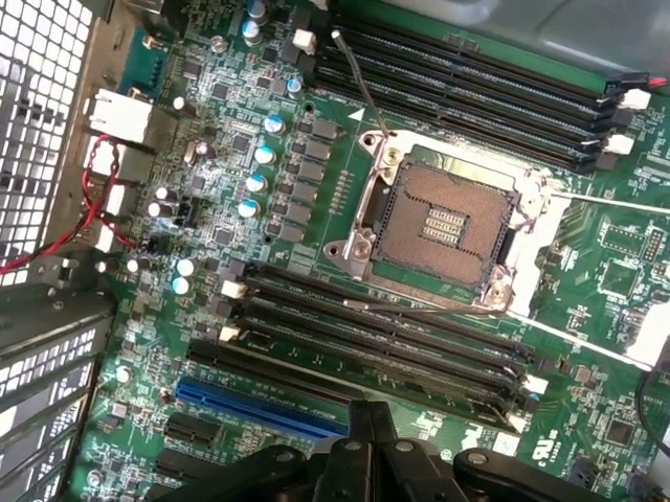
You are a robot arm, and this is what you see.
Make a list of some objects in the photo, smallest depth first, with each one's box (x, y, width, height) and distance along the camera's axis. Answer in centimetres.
- red and black wire: [634, 368, 36, 90], 20.3 cm
- green computer motherboard: [68, 0, 602, 501], 20.3 cm

